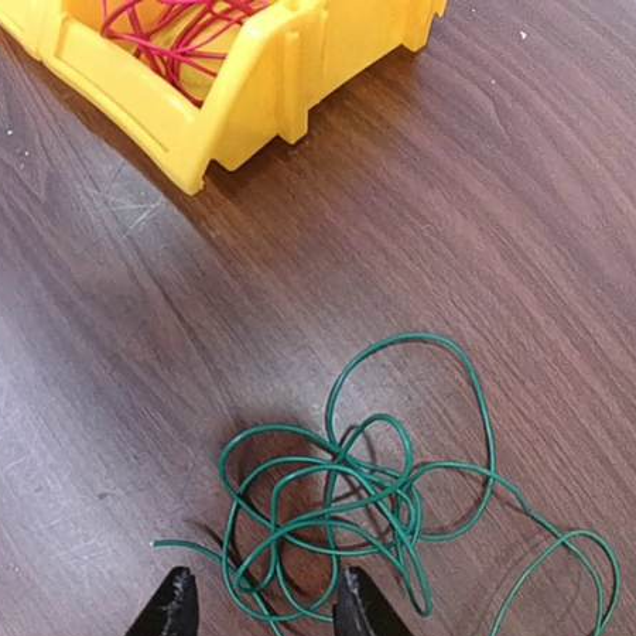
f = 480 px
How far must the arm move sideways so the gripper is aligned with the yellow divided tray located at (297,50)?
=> 0.4 inches right
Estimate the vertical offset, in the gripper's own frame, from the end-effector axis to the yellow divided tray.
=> 4.6 inches up
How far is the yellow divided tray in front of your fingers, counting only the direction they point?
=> 3.8 inches
